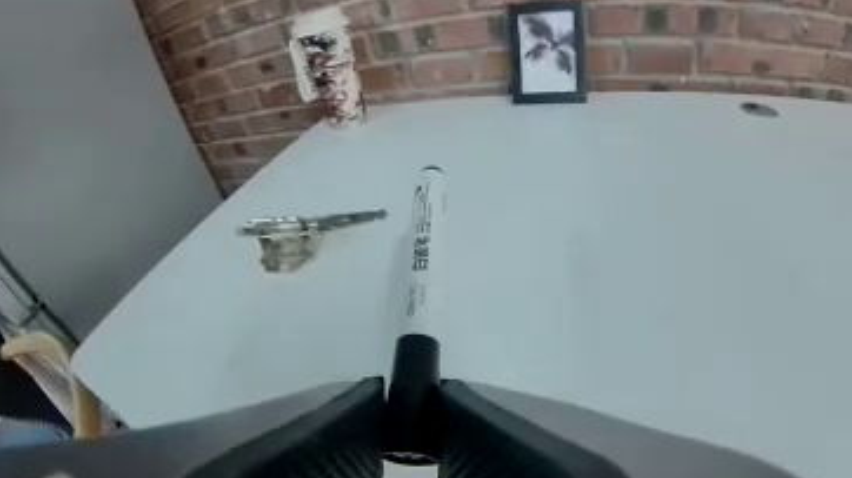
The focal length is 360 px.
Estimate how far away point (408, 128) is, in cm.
51.4
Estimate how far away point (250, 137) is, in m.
0.789
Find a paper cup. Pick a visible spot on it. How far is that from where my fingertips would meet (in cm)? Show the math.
Where the fingertips would meet: at (387, 379), depth ≈ 10.7 cm
Paper cup: at (328, 67), depth ≈ 50.3 cm
Ahead = object depth − fingertip depth = 50.3 − 10.7 = 39.6 cm
Right of the fingertips ≈ -11.5 cm
Down from the fingertips ≈ -26.8 cm
Total distance = √(ahead² + right² + down²) = √(39.6² + (-11.5)² + (-26.8)²) = 49.2 cm
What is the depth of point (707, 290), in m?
0.196
